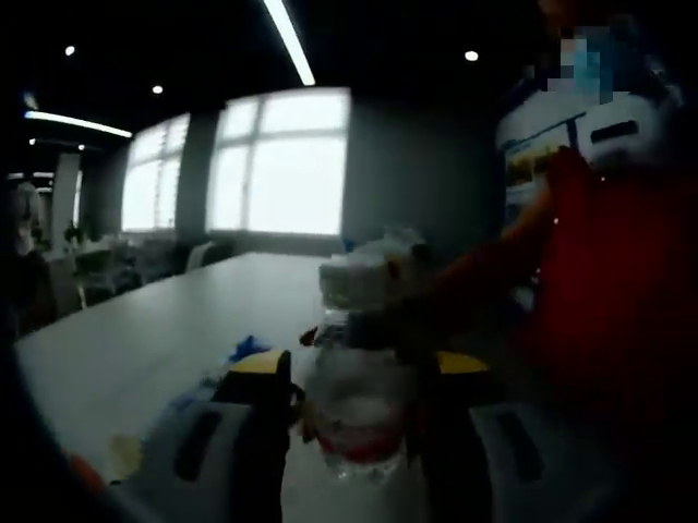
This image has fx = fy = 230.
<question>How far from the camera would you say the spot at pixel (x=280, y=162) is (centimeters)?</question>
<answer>It's roughly 238.4 centimeters from the lens.</answer>
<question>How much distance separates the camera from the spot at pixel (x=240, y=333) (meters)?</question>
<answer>Roughly 0.588 meters from the viewpoint.</answer>
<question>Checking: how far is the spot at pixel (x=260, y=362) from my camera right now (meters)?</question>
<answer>It's about 0.093 meters away.</answer>
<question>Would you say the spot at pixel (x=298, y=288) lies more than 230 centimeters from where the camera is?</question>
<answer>nope</answer>
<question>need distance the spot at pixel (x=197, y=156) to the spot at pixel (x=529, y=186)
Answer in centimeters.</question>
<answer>Approximately 376.2 centimeters.</answer>
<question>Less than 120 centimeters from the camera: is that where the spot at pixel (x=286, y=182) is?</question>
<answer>nope</answer>
